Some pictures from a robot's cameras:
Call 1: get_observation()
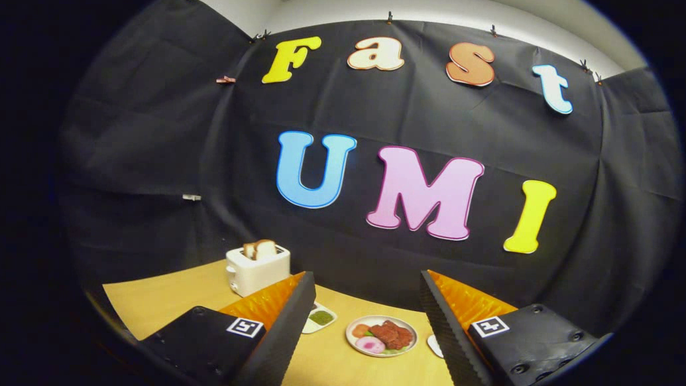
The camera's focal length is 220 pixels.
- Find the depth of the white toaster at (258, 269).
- 61.4 centimetres.
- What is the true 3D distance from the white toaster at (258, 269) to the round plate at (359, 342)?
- 38.8 centimetres.
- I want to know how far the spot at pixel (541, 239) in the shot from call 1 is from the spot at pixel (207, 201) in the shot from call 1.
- 158.5 centimetres.
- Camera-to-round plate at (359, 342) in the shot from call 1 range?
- 45.2 centimetres.
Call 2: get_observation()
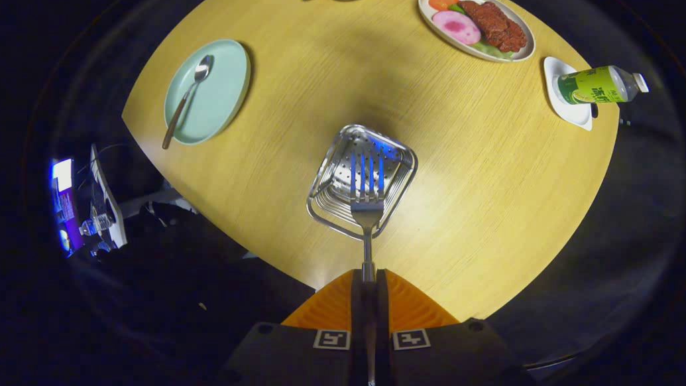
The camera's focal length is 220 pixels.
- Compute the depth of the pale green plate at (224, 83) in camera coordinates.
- 27.7 centimetres.
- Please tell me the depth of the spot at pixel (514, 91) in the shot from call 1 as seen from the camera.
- 56.2 centimetres.
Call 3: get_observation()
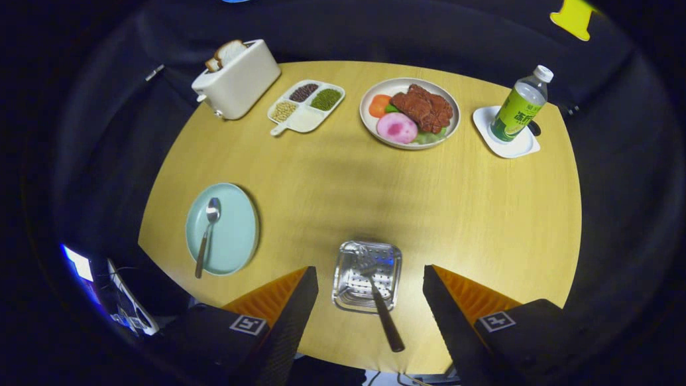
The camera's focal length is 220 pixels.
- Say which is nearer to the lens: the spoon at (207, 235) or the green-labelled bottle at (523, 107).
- The green-labelled bottle.
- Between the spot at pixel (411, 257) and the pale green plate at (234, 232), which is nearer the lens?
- The spot at pixel (411, 257).
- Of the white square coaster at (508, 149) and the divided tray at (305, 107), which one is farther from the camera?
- The divided tray.
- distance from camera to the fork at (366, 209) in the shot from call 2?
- 15.1 centimetres.
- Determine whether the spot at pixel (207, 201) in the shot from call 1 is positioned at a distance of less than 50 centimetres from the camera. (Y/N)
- N.
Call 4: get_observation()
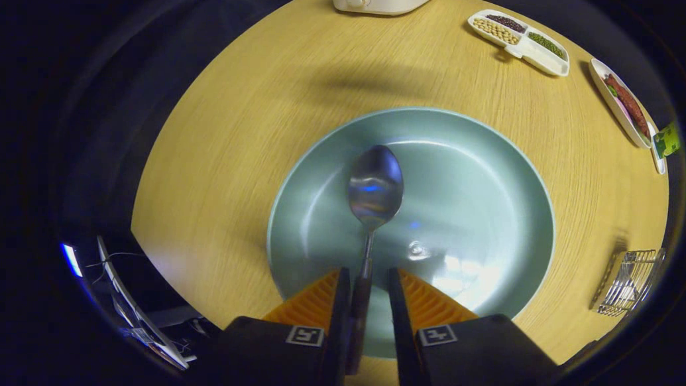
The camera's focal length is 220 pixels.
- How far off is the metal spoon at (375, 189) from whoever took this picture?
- 14.9 centimetres.
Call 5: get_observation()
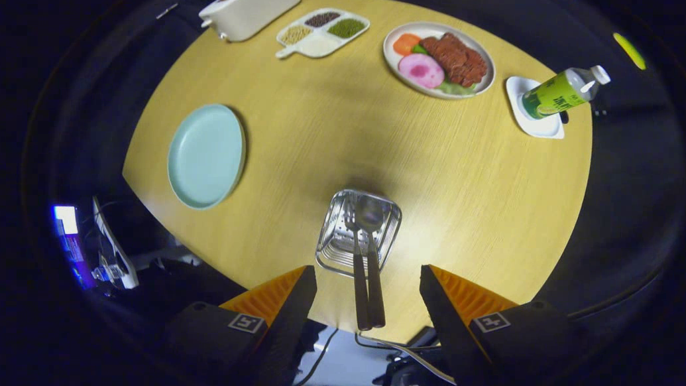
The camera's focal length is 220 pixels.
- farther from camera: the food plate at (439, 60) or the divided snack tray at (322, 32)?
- The divided snack tray.
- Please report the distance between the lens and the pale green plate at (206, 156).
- 35.7 centimetres.
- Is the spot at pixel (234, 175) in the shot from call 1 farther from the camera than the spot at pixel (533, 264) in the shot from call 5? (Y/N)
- Y.
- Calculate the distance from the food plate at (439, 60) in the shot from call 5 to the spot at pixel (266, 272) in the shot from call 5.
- 49.1 centimetres.
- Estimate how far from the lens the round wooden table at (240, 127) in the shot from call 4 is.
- 22.3 centimetres.
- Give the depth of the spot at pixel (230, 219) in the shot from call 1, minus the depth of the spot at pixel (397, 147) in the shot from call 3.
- 65.1 centimetres.
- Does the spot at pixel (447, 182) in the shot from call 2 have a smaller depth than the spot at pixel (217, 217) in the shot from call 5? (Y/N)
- Y.
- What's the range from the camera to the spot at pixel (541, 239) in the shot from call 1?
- 55.6 centimetres.
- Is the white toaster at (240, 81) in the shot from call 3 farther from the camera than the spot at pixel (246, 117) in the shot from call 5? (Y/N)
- Y.
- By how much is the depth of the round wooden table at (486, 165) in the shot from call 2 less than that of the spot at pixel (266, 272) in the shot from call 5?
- 8.7 centimetres.
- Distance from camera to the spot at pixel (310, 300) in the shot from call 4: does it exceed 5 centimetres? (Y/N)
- Y.
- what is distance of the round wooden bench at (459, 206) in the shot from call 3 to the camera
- 31.0 centimetres.
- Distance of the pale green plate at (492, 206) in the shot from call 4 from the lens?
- 13.5 centimetres.
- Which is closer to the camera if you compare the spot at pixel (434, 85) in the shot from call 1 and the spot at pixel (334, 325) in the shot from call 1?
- The spot at pixel (334, 325) in the shot from call 1.
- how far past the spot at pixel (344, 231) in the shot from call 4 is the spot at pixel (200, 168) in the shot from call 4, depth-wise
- 6.9 centimetres.
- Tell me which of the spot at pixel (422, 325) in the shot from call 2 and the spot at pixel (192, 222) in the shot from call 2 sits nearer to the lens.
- The spot at pixel (422, 325) in the shot from call 2.
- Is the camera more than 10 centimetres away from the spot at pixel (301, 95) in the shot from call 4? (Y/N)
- Y.
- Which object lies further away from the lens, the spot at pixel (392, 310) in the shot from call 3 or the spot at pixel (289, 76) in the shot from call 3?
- The spot at pixel (289, 76) in the shot from call 3.
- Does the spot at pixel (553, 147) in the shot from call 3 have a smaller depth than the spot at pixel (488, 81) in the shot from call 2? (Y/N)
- N.
